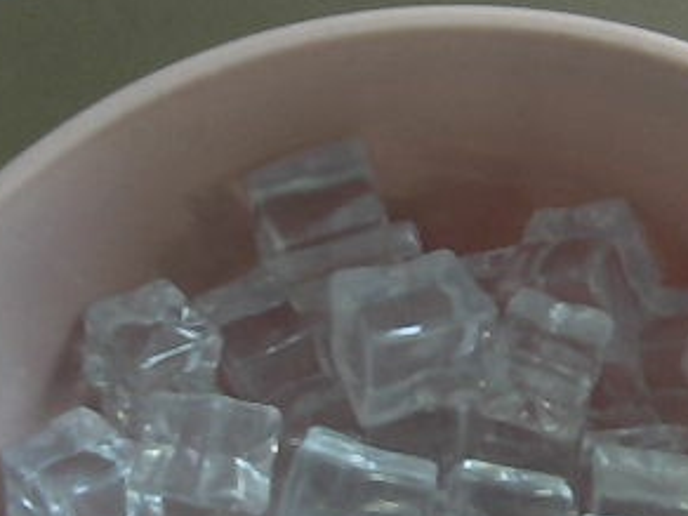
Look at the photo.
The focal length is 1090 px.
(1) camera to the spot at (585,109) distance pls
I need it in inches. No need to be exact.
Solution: 7 in.
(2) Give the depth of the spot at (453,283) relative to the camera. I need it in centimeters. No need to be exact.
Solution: 20 cm.
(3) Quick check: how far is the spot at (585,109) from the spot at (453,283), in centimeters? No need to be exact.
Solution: 4 cm.
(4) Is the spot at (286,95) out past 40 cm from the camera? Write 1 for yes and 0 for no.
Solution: 0
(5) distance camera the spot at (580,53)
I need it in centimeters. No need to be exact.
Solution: 16 cm.
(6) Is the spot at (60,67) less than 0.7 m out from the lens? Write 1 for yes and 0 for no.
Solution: 1
